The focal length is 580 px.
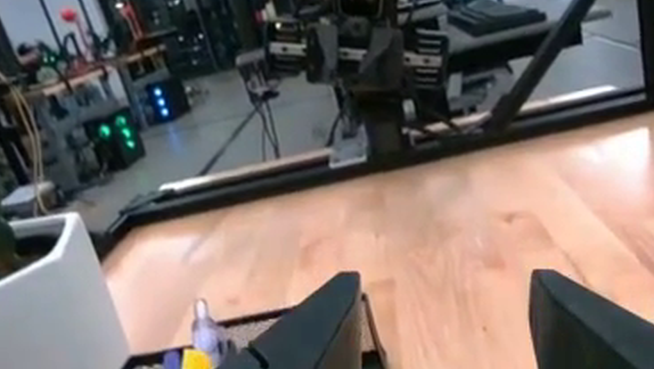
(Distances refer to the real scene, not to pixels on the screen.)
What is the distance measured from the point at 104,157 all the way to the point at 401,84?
4810 millimetres

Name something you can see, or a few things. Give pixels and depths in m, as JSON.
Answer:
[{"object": "pen", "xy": [196, 344], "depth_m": 0.264}]

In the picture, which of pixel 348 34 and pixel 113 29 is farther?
pixel 113 29

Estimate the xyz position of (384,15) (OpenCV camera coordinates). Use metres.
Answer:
(0.058, -0.168, 0.570)

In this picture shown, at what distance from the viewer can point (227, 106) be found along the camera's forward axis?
5.328m

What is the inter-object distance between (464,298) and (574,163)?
0.908 ft

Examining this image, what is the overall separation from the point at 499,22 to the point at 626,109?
1.779 ft

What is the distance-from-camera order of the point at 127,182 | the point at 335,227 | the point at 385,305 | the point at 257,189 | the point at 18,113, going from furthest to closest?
the point at 18,113 > the point at 127,182 > the point at 257,189 > the point at 335,227 > the point at 385,305

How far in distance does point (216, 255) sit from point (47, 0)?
5.104 metres

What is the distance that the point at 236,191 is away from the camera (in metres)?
0.803

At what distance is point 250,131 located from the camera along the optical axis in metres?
4.811

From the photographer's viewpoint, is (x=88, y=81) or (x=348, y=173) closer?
(x=348, y=173)

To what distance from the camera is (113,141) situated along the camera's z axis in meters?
4.999

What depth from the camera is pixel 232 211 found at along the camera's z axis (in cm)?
77.6

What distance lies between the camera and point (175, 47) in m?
5.230

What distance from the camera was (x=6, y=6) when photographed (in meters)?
4.946

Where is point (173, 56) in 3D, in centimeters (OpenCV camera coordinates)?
(-132.3, -112.3, 522.5)

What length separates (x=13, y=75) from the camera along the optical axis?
4826 mm
